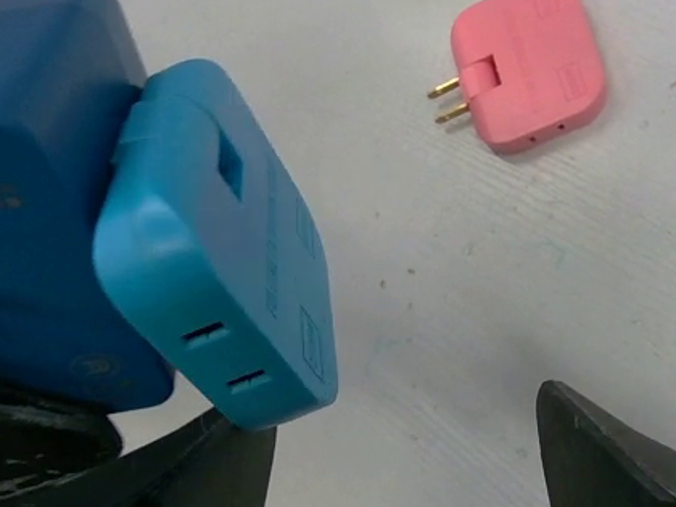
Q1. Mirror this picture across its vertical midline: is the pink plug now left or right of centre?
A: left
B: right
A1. A: left

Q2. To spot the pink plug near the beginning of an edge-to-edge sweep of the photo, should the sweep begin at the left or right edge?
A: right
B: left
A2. A: right

